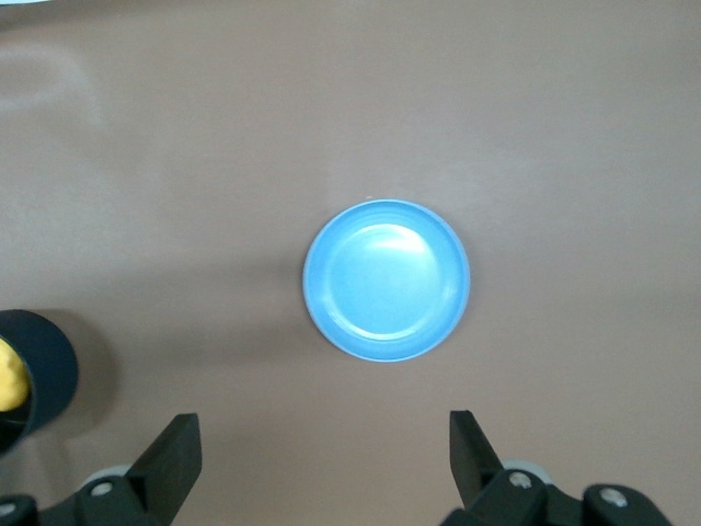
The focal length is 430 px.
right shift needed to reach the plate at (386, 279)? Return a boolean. true
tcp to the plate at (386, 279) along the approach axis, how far approximately 0.369m
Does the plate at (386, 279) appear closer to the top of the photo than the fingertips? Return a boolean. true
